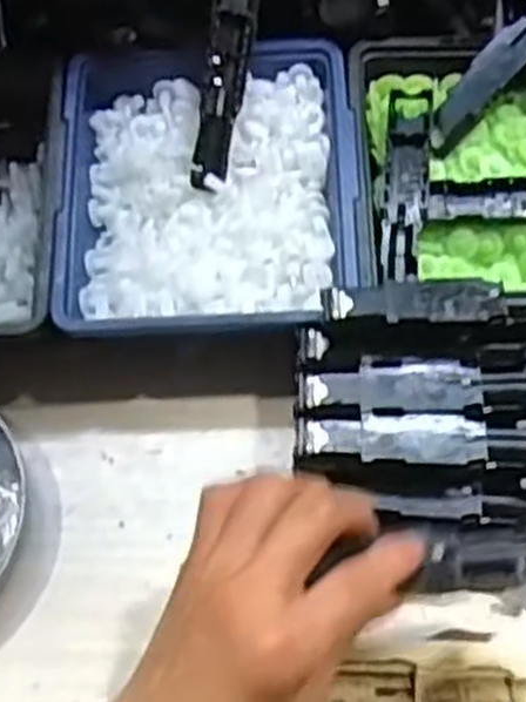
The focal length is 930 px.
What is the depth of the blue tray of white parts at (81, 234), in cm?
47.5
